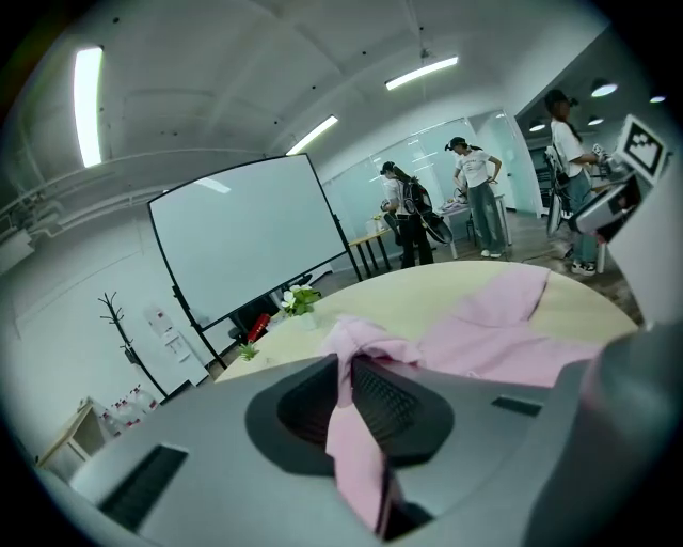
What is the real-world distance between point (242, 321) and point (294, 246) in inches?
34.23

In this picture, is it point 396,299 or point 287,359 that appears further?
point 396,299

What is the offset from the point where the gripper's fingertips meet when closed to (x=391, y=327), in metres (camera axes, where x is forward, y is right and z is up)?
(0.249, 0.106, -0.067)

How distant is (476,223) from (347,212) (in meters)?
2.887

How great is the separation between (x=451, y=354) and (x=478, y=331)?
6.9 cm

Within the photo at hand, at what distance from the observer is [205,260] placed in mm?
784

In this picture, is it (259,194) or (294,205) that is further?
(294,205)

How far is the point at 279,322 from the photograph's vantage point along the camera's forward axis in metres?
1.270

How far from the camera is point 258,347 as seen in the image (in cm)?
51.6

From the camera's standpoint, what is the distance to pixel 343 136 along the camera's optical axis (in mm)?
3042

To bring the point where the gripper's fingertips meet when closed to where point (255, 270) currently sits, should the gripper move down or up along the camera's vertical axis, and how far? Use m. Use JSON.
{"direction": "up", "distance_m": 0.087}

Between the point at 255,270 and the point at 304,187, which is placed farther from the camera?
the point at 304,187

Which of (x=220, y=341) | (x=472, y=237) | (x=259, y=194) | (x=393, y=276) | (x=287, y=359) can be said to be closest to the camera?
(x=287, y=359)

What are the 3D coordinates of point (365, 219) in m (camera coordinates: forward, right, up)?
(3.753, 0.561, 1.375)

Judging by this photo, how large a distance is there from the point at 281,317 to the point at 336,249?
75.8cm

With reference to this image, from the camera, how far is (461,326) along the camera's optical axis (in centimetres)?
25.9

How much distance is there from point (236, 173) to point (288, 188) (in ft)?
1.231

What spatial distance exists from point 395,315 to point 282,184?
3.706 feet

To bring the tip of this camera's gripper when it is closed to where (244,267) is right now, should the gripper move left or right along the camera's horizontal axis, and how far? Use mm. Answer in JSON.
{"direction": "left", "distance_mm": 619}

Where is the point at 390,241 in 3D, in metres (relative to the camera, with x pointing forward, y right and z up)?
(3.534, 1.086, 0.779)

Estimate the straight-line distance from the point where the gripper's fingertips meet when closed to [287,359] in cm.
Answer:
37.0

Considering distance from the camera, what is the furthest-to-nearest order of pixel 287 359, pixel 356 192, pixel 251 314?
pixel 356 192
pixel 251 314
pixel 287 359

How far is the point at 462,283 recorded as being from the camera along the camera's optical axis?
1.246ft

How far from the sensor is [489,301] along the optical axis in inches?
10.66

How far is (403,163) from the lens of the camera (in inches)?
111.61

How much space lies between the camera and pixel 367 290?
63.0cm

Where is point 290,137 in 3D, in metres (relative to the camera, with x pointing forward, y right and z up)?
(2.882, -1.170, 3.156)
